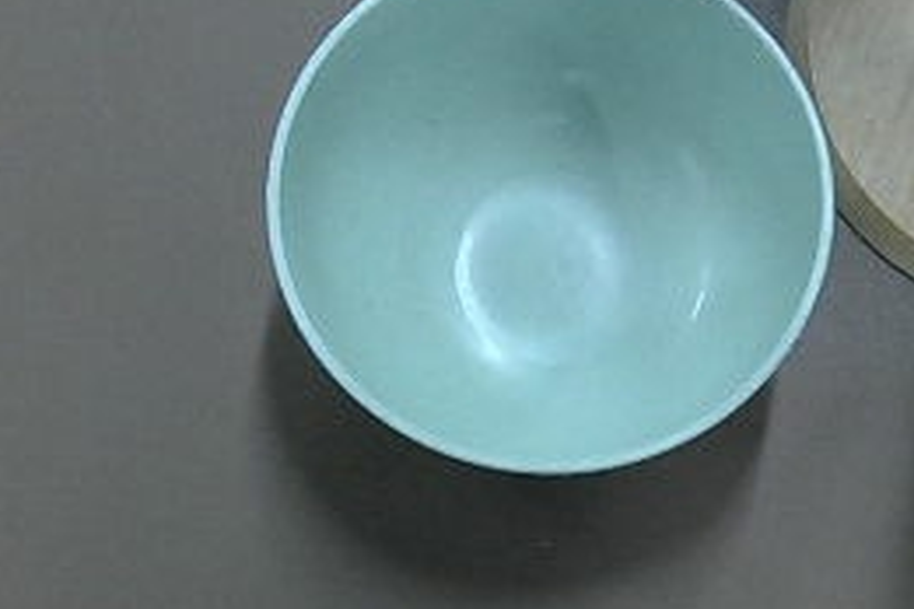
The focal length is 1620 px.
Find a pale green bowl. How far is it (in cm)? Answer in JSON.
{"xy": [551, 194], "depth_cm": 43.2}
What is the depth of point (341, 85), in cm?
39.3
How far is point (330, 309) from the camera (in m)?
0.39
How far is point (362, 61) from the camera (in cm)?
39.5
